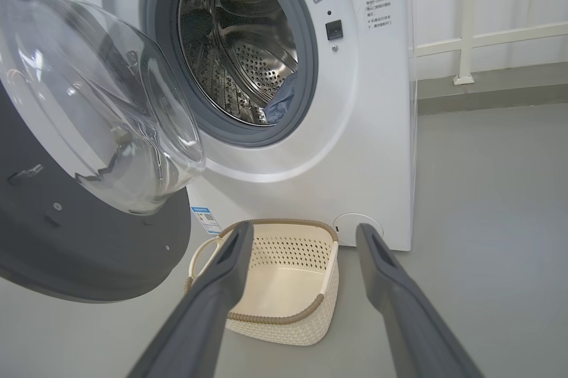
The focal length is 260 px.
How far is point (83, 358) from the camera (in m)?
0.567
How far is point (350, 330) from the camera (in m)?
0.457
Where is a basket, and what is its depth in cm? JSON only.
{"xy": [290, 289], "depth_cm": 56.3}
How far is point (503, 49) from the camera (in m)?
0.960
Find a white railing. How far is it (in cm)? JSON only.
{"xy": [540, 30], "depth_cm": 84.3}
